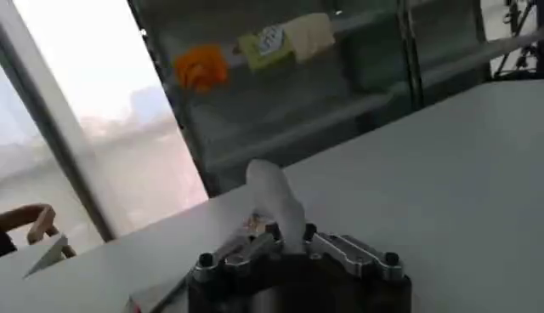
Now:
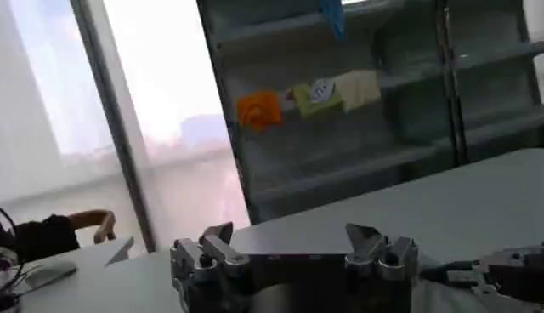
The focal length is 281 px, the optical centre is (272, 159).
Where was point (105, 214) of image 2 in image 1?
[40, 209]
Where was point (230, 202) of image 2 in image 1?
[188, 175]
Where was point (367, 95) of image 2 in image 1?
[320, 42]
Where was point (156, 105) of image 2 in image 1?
[82, 75]
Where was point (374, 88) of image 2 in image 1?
[327, 33]
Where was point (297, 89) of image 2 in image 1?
[243, 41]
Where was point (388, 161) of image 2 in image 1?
[348, 112]
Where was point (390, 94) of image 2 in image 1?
[345, 39]
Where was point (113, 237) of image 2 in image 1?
[54, 232]
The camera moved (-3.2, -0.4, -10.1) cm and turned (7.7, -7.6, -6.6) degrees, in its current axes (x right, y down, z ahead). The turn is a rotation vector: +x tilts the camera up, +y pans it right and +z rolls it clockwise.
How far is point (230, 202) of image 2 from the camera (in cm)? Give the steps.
Match in image 1: (188, 175)
Lens distortion: small
Without the rotation = (188, 175) rotated by (-7.7, 7.6, 6.6) degrees = (223, 205)
Disparity in x = 223 - 230 = -7 px, too small to triangulate
Depth ≈ 180.2 cm
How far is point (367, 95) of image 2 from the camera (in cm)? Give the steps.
Match in image 1: (320, 42)
Lens distortion: small
Without the rotation = (320, 42) rotated by (-7.7, 7.6, 6.6) degrees = (367, 89)
Disparity in y = 89 - 95 = -6 px, too small to triangulate
Depth ≈ 124.2 cm
